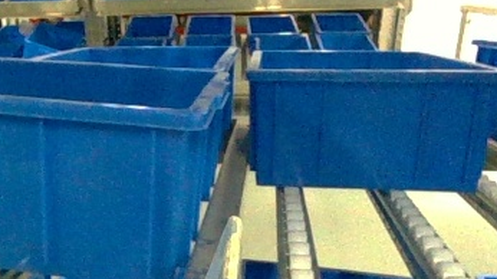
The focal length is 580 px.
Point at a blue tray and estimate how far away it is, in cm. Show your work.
Pixel: (401, 121)
Endpoints: (252, 118), (493, 122)
Apparent size = sqrt((493 - 252)**2 + (122 - 118)**2) = 241 px
True size ~ 32.0 cm
Distance = focal length * true size / apparent size = 580 * 32.0 / 241 = 77.0 cm
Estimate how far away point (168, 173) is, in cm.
50.1
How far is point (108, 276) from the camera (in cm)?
54.8
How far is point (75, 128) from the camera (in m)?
0.50
